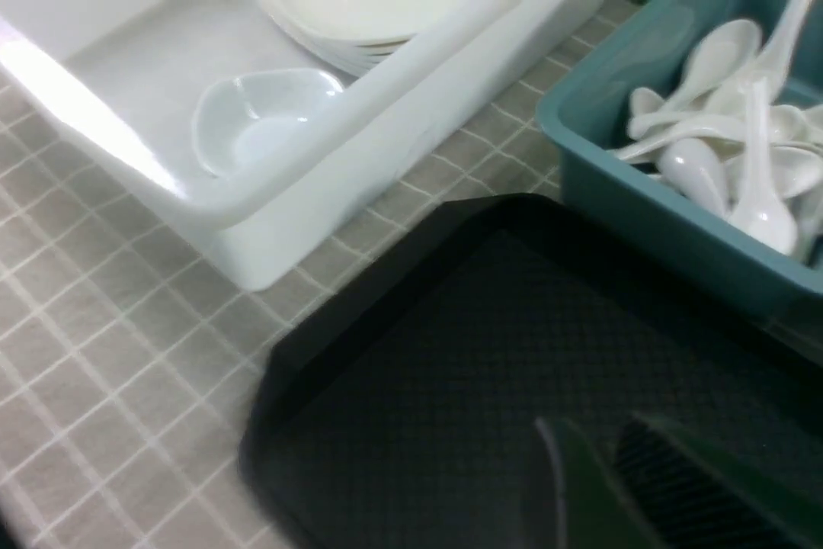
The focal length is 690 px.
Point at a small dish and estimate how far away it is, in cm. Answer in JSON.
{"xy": [255, 107], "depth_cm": 57.9}
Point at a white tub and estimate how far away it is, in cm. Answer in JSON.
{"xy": [113, 62], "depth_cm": 64.5}
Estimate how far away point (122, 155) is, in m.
0.389
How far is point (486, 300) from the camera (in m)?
0.494
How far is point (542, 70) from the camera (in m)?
0.630
